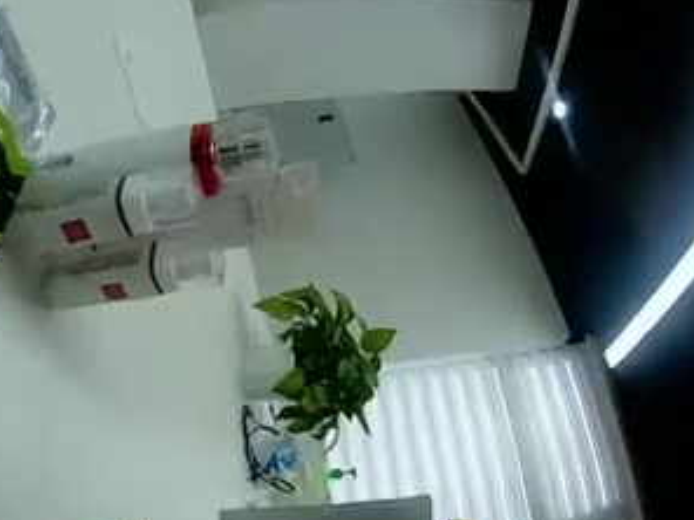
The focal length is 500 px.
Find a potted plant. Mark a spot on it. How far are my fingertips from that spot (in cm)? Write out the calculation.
Where the fingertips would meet: at (278, 496), depth: about 12.4 cm
Potted plant: at (329, 385), depth: about 110.9 cm
Ahead = object depth - fingertip depth = 110.9 - 12.4 = 98.5 cm
Right of the fingertips: about 9.5 cm
Down from the fingertips: about 12.9 cm
Distance = sqrt(ahead^2 + right^2 + down^2) = sqrt(98.5^2 + 9.5^2 + 12.9^2) = 99.8 cm
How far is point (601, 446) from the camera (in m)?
2.39
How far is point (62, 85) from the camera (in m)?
0.34
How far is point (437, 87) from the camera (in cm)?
293.5
